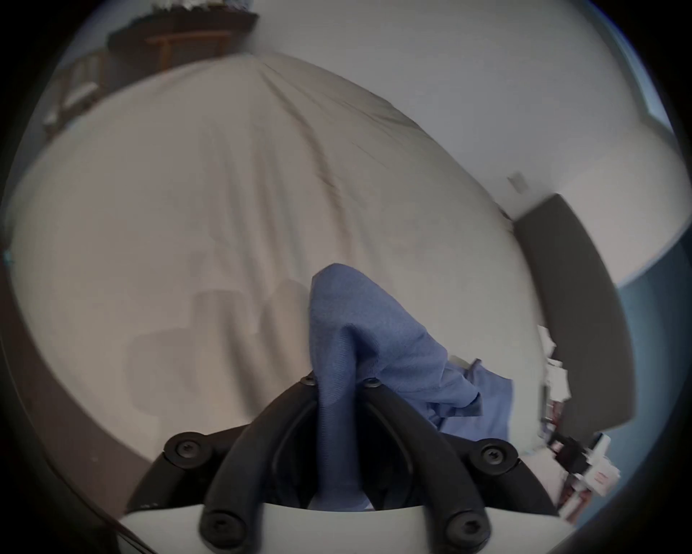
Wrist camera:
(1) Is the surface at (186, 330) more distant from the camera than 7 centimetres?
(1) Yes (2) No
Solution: 1
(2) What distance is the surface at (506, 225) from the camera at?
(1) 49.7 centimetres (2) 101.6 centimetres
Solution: 2
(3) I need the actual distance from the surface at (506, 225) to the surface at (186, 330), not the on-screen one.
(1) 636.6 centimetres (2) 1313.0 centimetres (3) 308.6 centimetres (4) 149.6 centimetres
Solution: 4
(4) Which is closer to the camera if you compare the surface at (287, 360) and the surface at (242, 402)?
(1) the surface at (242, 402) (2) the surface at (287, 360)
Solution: 1
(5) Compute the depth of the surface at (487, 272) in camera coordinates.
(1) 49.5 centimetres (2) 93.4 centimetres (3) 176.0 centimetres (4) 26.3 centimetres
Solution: 1
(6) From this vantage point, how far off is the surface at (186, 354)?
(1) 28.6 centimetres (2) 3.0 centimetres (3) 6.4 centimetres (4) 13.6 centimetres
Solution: 4
